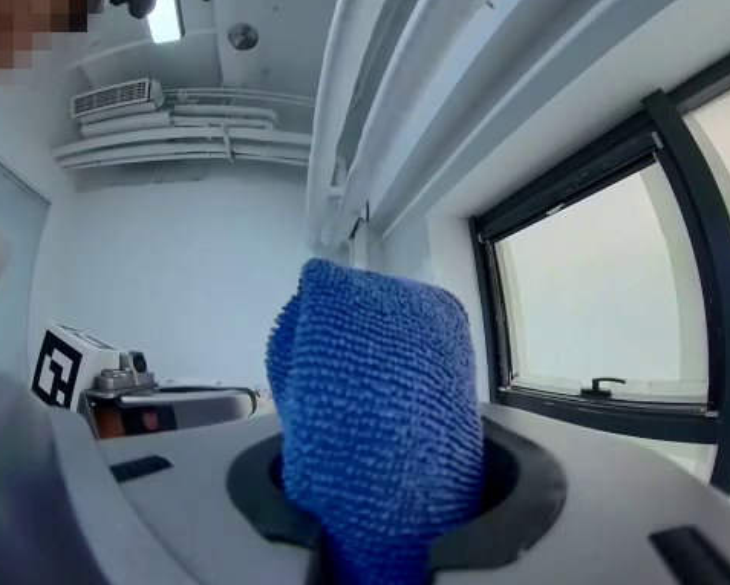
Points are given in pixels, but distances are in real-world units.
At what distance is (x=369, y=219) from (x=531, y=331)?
1.24m

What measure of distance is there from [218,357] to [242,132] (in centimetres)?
180.1

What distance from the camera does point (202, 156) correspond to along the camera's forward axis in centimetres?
165.8

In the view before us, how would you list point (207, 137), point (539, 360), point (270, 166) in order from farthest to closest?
point (270, 166) → point (207, 137) → point (539, 360)

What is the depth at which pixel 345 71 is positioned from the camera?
0.52 metres

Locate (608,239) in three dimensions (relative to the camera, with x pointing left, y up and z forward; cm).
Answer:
(-80.8, 16.8, 51.4)

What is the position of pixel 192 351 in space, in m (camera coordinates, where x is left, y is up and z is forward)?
(1.420, -0.489, 1.689)

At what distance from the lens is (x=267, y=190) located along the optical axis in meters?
2.04

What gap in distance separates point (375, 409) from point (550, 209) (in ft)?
3.13

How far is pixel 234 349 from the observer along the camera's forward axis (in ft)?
5.86

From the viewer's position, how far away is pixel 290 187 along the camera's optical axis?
2.09 meters

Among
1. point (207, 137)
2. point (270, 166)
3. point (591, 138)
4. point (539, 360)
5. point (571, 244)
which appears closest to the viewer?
point (591, 138)

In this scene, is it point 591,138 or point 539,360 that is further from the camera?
point 539,360

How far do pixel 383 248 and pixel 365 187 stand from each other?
640 mm

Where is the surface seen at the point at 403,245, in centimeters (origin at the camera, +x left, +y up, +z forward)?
(-22.4, 27.6, 133.2)

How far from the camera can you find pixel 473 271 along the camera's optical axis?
1.05 m

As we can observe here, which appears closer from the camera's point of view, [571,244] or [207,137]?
[571,244]

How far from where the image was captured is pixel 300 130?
194.7 cm

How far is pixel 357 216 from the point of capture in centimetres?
140.6

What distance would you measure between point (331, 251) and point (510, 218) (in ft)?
5.06

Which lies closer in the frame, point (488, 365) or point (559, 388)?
point (559, 388)

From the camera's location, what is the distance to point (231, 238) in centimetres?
189.9

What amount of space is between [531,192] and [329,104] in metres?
0.84
